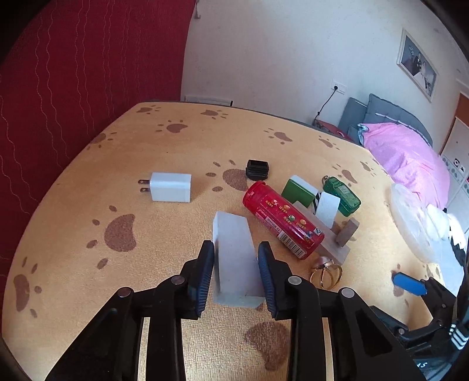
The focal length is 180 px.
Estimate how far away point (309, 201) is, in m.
0.208
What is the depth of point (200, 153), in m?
0.265
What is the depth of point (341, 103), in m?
1.374
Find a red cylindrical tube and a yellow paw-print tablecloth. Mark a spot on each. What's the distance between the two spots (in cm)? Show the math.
Red cylindrical tube: pixel (283, 220), depth ≈ 16.8 cm
Yellow paw-print tablecloth: pixel (87, 211), depth ≈ 15.5 cm
Gap in the image plane ≈ 21.3 cm
Depth gap = 16.8 - 15.5 = 1.3 cm
Straight-line distance = √(gap in the image plane² + depth gap²) = √(21.3² + 1.3²) = 21.3 cm
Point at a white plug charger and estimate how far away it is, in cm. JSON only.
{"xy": [170, 186], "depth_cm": 17.2}
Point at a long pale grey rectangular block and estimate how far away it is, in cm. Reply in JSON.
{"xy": [234, 251], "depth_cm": 12.5}
